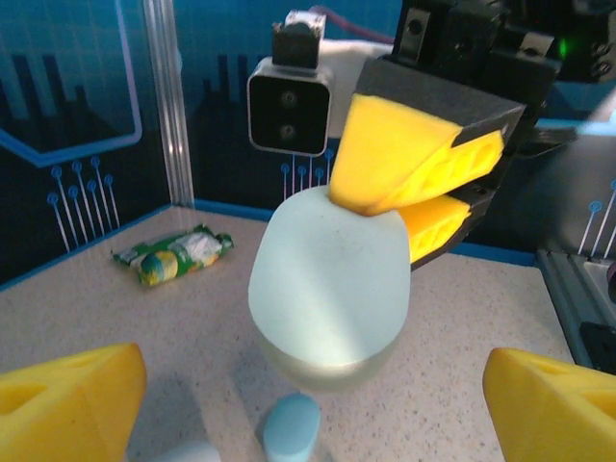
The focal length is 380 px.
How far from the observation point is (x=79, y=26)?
1.933 feet

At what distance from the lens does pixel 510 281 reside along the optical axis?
1.789 ft

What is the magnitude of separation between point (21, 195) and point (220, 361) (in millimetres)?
413

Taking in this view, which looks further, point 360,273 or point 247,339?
point 247,339

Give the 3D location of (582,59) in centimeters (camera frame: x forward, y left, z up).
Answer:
(19.6, -14.5, 9.0)

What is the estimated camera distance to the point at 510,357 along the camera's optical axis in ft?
0.266

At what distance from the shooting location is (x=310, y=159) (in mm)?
732

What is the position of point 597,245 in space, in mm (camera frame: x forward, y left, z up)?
(607, -474, -25)

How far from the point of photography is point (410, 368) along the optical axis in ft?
1.276

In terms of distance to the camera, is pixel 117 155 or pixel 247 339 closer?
pixel 247 339

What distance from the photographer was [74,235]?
0.641m

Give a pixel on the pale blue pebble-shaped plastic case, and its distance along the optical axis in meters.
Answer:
(327, 289), 0.088 meters

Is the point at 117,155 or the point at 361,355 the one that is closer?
the point at 361,355

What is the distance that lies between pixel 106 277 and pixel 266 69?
18.80 inches

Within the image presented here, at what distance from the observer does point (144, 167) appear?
76.6cm

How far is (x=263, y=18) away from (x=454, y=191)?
2.097 feet

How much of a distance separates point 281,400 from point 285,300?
0.876 ft

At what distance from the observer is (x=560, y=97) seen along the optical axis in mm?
549
